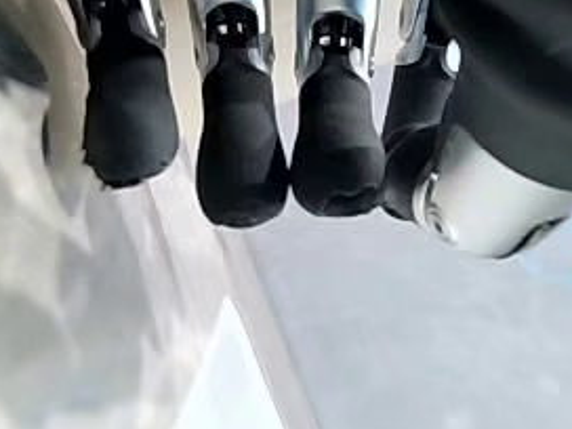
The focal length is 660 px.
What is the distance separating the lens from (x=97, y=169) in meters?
0.107

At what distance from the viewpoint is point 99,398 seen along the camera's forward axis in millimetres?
93

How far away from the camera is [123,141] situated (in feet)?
0.353

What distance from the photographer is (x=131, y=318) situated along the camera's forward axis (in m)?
0.117

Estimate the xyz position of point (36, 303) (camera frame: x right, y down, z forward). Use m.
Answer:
(-0.029, 0.010, 0.079)

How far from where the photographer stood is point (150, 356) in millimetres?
125

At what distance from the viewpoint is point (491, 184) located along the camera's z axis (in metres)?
0.087

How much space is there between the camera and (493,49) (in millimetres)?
64

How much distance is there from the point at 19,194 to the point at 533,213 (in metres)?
0.068

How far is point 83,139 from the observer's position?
0.366ft

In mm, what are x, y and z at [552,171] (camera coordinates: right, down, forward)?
(32, -5, 77)

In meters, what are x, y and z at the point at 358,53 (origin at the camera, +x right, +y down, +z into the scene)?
(0.014, -0.031, 0.125)

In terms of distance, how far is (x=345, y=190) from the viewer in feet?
0.383
